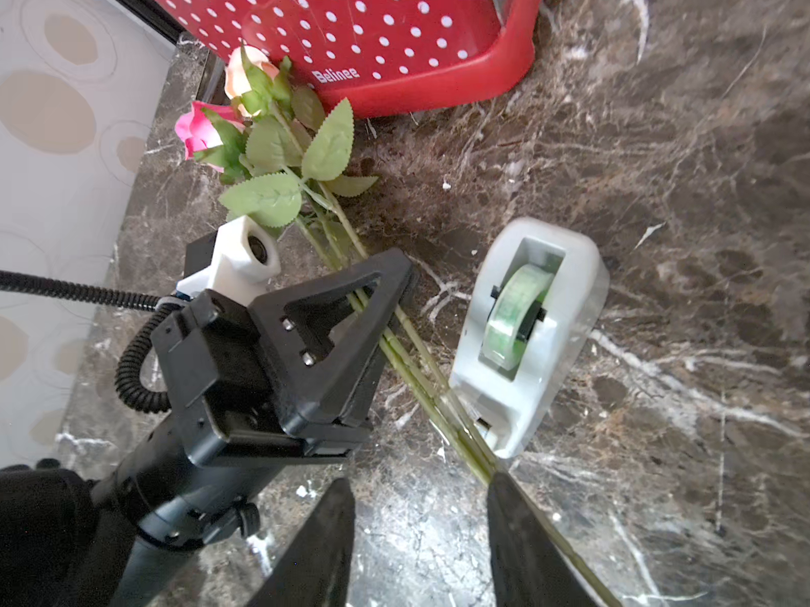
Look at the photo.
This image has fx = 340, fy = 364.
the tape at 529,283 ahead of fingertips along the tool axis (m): 0.087
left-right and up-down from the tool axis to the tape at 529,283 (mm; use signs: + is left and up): [-51, 21]
